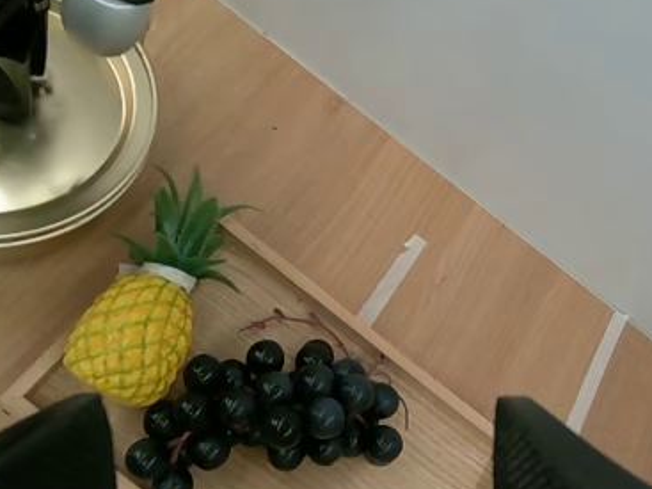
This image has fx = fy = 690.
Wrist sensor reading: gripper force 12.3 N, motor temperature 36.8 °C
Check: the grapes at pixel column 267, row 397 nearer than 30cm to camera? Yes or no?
No
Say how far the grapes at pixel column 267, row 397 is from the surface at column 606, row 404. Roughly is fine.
27cm
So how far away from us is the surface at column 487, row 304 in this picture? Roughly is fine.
49cm
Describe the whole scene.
A wood-grain surface holds a shallow wooden tray with a yellow pineapple and a bunch of shiny black grapes in it. At the upper left is a round, pale gold metallic object with something black and silver over it, and strips of whitish tape mark the surface on the right. A plain grey area fills the upper right, and two dark gripper fingers show at the bottom corners.
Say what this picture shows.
A toy-like pineapple and a bunch of dark grapes lie in a shallow wooden tray, seen from above between two dark gripper fingers.
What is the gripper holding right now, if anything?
Nothing; its jaws are open.
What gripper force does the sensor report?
12.3 N
